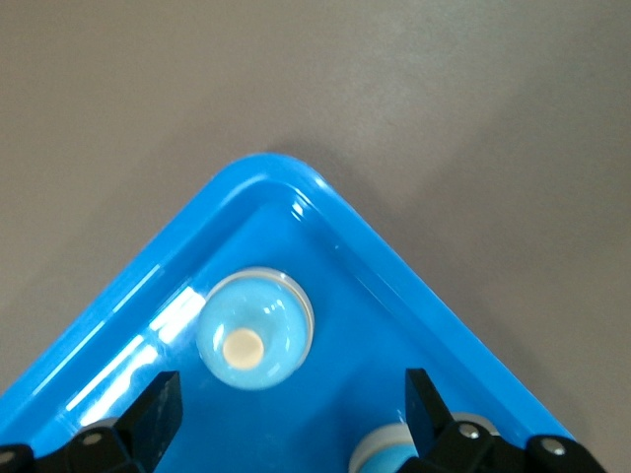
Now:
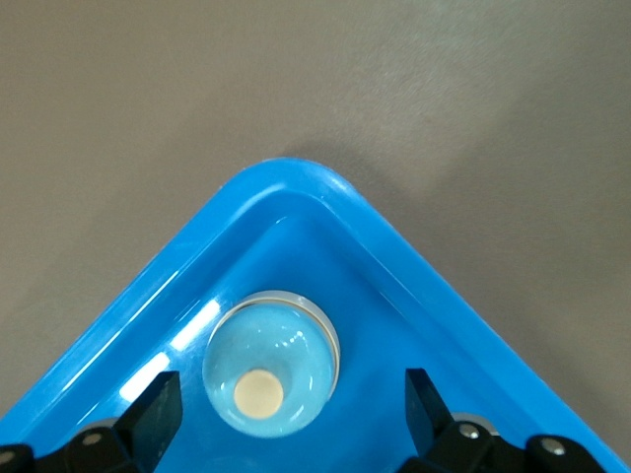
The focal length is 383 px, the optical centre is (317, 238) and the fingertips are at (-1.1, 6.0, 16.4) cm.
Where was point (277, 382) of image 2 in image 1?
[259, 340]
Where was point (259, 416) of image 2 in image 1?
[243, 367]
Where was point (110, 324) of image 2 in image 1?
[114, 296]
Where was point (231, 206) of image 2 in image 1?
[220, 193]
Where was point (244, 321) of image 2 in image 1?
[232, 291]
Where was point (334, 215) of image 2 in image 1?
[309, 203]
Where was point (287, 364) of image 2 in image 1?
[268, 326]
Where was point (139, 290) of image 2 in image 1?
[140, 266]
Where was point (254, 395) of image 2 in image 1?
[240, 349]
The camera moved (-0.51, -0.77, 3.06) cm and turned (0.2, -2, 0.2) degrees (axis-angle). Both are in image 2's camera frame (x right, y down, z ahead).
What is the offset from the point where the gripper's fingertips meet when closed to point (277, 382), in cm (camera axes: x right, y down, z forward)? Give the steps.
Same point in image 1: (259, 340)
Lens distortion: small
Corrected for the turn = (259, 340) rotated by (-0.2, 2, -0.2) degrees = (273, 341)
Disparity in y = 341 - 382 = -41 px
Pixels from centre = 341 - 238 = 103 px
Depth = (focal length * move down - pixels from centre * move ahead) / disparity = (383 * (-0.77) - 103 * 3.06) / (-41) = (-294.91 - 315.18) / (-41) = -610.09 / (-41) = 14.9 cm
Right of the camera = (x - centre x) * depth / focal length = (277 - 317) * 14.9 / 383 = -1.6 cm
Down from the camera = (y - centre y) * depth / focal length = (382 - 238) * 14.9 / 383 = 5.6 cm
From the fingertips = (right, down, depth) - fingertips = (-1.6, 5.6, 14.9) - (-1.1, 6.0, 16.4) = (-0.5, -0.4, -1.5) cm
If I closed now, would that point be between the fingertips? yes
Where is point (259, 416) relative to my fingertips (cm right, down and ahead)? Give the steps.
Same point in image 1: (243, 367)
Lens distortion: small
Corrected for the turn = (243, 367) rotated by (-0.2, 2, -0.2) degrees = (257, 368)
Disparity in y = 368 - 416 = -48 px
Pixels from centre = 368 - 238 = 130 px
Depth = (focal length * move down - pixels from centre * move ahead) / disparity = (383 * (-0.77) - 130 * 3.06) / (-48) = (-294.91 - 397.8) / (-48) = -692.71 / (-48) = 14.4 cm
Right of the camera = (x - centre x) * depth / focal length = (259 - 317) * 14.4 / 383 = -2.2 cm
Down from the camera = (y - centre y) * depth / focal length = (416 - 238) * 14.4 / 383 = 6.7 cm
From the fingertips = (right, down, depth) - fingertips = (-2.2, 6.7, 14.4) - (-1.1, 6.0, 16.4) = (-1.1, 0.7, -2.0) cm
If I closed now, would that point be between the fingertips? yes
